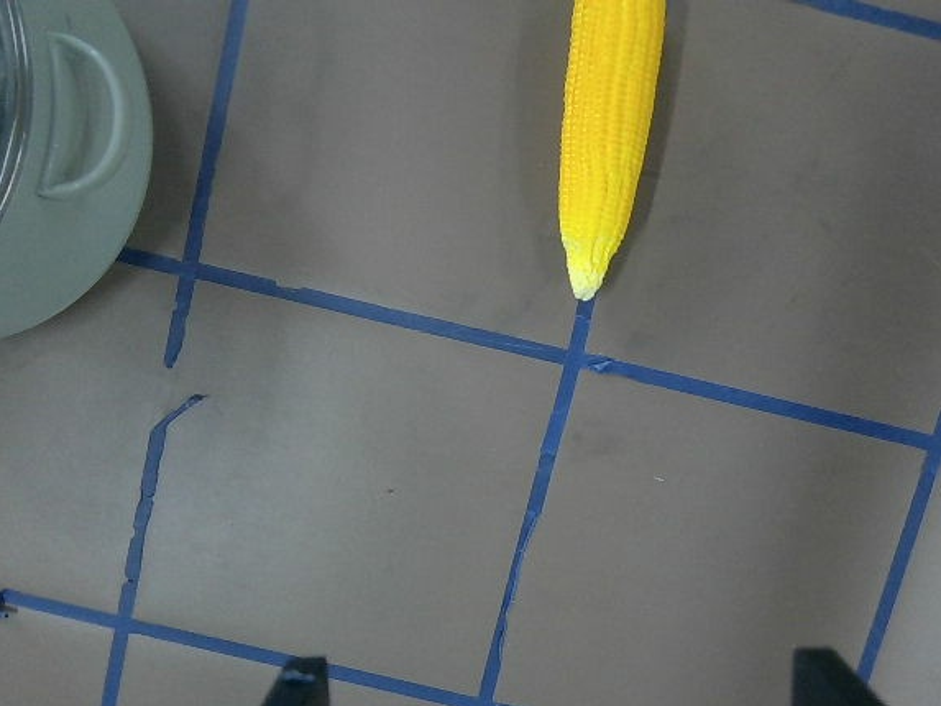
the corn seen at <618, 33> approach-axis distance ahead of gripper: 271 mm.
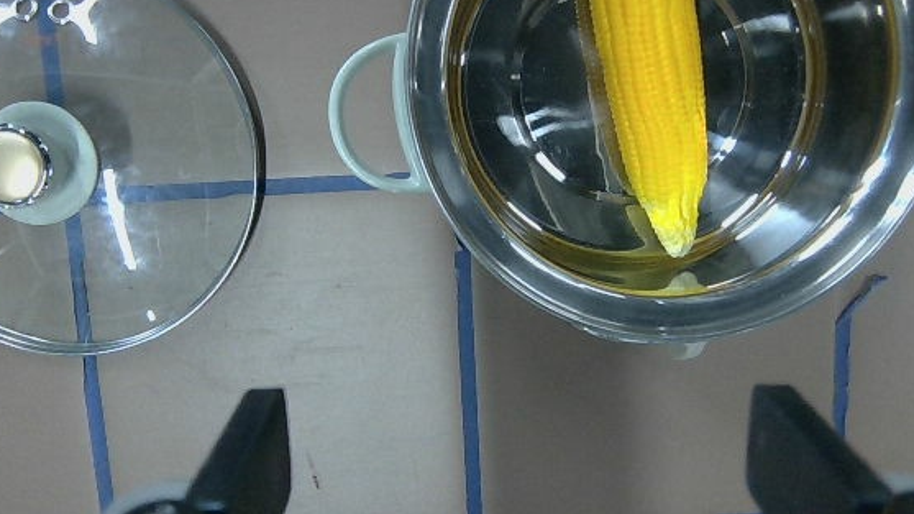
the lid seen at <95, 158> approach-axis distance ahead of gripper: 275 mm.
